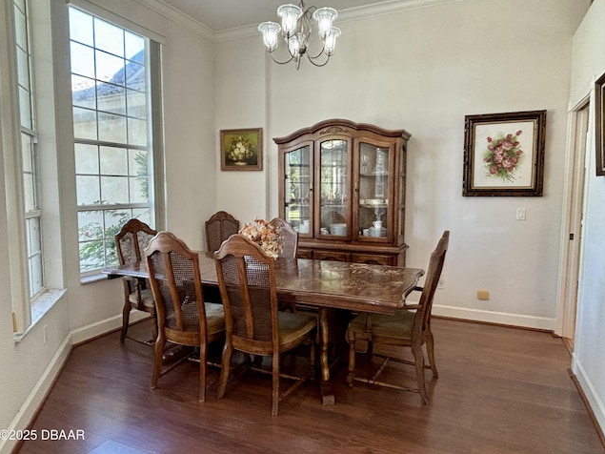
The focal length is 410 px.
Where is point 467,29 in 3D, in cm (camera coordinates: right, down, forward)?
(160, -192, 397)

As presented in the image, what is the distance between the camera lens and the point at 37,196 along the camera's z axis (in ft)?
10.4

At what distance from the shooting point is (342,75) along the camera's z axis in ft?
14.8

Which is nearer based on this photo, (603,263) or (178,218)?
(603,263)

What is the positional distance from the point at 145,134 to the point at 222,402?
292 centimetres

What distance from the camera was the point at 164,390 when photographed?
2.72 metres

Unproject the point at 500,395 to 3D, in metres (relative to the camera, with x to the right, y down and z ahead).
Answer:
(1.28, 1.09, 2.65)

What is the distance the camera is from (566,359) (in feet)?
10.6

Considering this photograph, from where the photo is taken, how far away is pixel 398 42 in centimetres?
425

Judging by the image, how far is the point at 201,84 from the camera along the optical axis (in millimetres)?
4923

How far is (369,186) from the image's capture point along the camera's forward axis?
4.19 metres

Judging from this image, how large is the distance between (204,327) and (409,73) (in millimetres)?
3252

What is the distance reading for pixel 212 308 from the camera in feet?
9.80

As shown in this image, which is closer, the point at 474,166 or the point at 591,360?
the point at 591,360

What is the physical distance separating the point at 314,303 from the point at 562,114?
298 cm

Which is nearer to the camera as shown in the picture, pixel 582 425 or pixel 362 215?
pixel 582 425

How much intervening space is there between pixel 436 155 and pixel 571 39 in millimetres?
1479

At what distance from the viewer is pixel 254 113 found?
4.97 meters

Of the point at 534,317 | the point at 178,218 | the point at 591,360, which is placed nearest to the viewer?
the point at 591,360

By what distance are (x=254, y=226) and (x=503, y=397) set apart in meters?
2.00

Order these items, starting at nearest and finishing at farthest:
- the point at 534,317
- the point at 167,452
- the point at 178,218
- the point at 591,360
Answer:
the point at 167,452
the point at 591,360
the point at 534,317
the point at 178,218

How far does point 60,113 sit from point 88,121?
1.24ft

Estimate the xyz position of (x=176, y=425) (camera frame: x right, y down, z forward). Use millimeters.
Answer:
(-713, 1126, 2321)
